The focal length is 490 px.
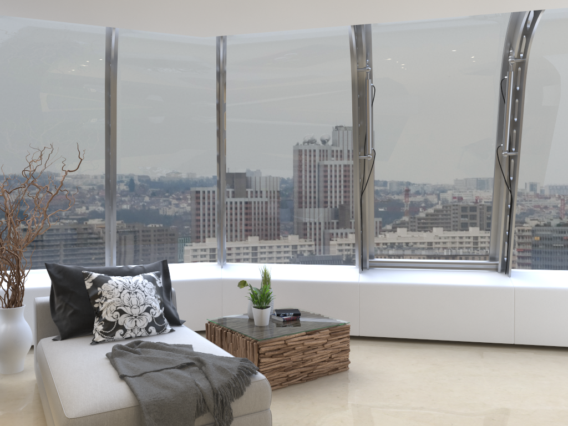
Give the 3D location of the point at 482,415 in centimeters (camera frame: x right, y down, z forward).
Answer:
(137, 139, 339)

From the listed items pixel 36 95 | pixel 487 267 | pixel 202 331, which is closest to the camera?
pixel 36 95

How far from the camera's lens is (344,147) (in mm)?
5389

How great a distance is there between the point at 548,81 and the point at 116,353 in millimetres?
4563

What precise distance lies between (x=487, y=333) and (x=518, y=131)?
2.03m

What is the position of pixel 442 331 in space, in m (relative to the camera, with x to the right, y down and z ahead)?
(1.63, 1.22, 5.08)

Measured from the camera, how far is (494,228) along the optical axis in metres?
5.28

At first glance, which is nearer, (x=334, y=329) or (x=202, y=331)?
(x=334, y=329)

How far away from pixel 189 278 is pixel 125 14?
9.36ft

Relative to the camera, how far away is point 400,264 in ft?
18.0

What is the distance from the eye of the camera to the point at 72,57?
4.84 m

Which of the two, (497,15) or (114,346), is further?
(497,15)

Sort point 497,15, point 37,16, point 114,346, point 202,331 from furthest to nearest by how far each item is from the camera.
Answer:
point 202,331
point 497,15
point 37,16
point 114,346

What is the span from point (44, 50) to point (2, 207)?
1675 millimetres

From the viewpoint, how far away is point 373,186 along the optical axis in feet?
17.8

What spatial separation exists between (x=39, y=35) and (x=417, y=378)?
4.61 m

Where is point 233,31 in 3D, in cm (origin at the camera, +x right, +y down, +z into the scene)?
(-42, -151, 409)

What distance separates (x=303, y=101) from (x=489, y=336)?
10.2ft

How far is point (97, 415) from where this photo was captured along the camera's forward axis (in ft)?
8.10

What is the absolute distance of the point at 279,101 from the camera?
5383 mm

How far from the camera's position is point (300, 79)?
5247 mm

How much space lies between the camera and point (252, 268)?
5.77 meters

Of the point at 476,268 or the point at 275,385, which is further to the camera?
the point at 476,268
